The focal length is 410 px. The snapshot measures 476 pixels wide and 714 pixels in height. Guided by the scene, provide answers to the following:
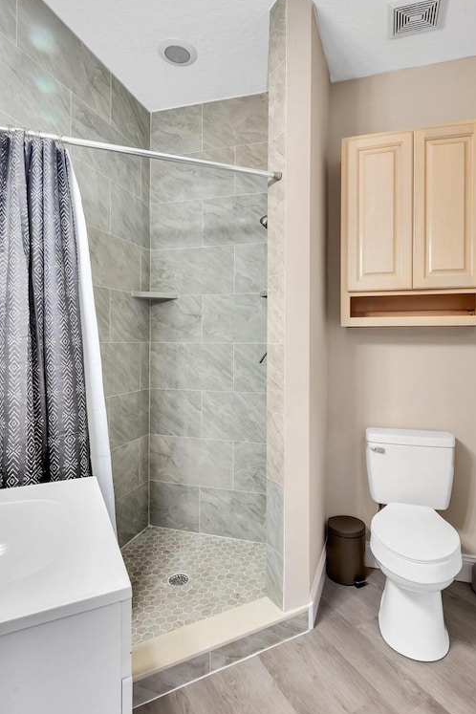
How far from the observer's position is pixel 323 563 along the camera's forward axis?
2.04 meters

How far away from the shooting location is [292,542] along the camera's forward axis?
1.72 m

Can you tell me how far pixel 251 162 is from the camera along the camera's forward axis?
2.38 metres

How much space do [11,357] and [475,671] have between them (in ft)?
6.56

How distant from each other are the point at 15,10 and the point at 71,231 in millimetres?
997

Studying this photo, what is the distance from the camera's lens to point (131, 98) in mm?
2398

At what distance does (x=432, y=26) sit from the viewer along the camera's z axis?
1752 millimetres

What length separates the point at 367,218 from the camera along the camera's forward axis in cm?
189

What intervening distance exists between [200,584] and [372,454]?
1053mm

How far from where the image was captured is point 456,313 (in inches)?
77.9

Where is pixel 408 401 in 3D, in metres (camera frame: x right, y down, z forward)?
(0.90, 0.23, 2.11)

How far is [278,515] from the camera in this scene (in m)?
1.73

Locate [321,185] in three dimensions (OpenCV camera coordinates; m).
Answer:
(0.41, -0.84, 1.96)

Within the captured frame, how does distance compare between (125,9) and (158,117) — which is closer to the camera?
(125,9)

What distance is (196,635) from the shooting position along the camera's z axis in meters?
1.60

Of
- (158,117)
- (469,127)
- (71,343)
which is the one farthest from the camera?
(158,117)

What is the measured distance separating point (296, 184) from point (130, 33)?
113 cm

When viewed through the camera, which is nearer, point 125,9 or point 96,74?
point 125,9

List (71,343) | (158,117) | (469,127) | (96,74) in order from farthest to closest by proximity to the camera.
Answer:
(158,117) → (96,74) → (469,127) → (71,343)

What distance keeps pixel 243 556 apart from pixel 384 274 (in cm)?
168

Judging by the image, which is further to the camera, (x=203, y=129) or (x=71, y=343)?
(x=203, y=129)

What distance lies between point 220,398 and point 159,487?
28.1 inches

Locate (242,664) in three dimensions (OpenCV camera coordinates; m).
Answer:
(0.02, 1.16, 1.59)
